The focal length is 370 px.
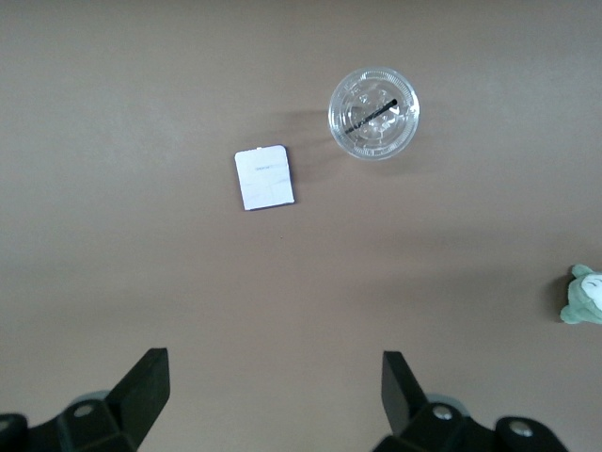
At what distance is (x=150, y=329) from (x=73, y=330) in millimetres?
126

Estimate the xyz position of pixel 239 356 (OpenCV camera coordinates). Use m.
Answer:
(-0.104, 0.209, 0.590)

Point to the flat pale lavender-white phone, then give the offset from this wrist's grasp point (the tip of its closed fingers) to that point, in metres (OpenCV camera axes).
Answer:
[264, 178], offset (-0.046, -0.131, 0.369)

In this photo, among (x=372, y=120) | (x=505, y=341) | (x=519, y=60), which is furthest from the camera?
(x=505, y=341)

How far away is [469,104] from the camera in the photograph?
52.3 centimetres

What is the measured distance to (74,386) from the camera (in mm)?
599

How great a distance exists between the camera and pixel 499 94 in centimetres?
52.1

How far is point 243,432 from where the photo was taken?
0.614m

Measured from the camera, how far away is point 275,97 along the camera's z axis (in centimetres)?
52.2

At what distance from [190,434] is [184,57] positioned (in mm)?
602

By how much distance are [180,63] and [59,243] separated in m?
0.329

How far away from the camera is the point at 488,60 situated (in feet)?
1.683

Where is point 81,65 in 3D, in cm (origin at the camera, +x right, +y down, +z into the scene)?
(-31.6, -23.1, 51.3)

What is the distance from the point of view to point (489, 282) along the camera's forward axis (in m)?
0.569

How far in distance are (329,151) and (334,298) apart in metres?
0.226

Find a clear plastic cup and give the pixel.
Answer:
(373, 113)

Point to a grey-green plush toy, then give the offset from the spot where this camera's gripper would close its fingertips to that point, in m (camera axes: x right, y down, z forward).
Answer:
[583, 297], offset (0.420, 0.042, 0.362)

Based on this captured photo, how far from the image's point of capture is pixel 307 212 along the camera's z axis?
1.806 ft

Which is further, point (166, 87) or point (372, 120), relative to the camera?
point (166, 87)

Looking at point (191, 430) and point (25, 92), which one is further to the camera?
point (191, 430)
